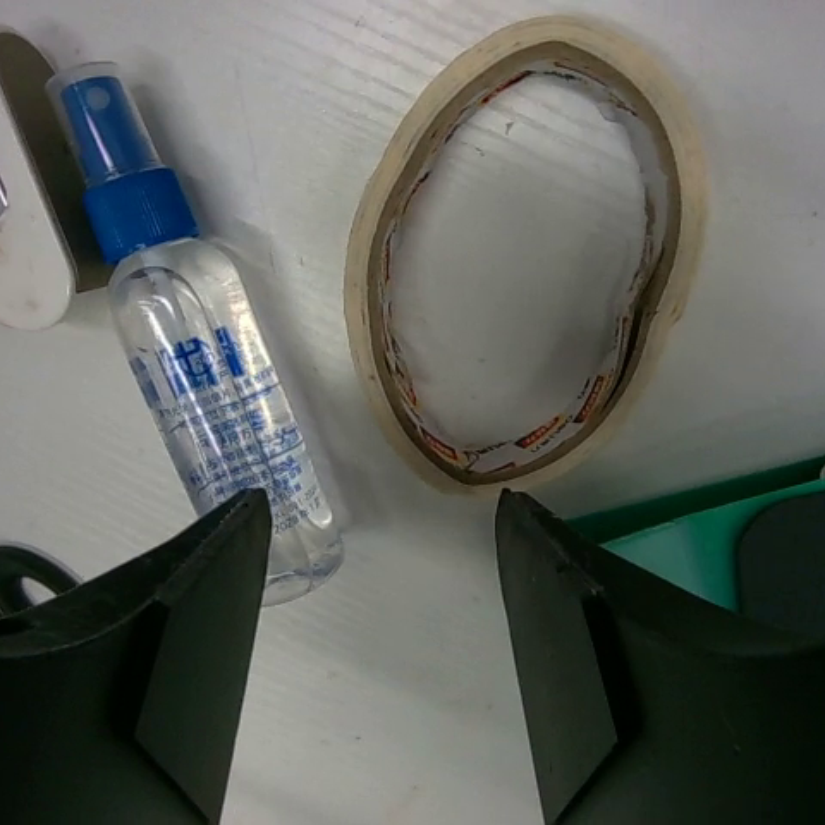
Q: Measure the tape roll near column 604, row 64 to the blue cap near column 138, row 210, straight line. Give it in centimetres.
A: 10 centimetres
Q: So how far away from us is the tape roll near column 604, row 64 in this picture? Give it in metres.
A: 0.14 metres
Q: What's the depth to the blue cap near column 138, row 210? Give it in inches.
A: 6 inches
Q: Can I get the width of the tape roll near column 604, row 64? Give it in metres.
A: 0.07 metres
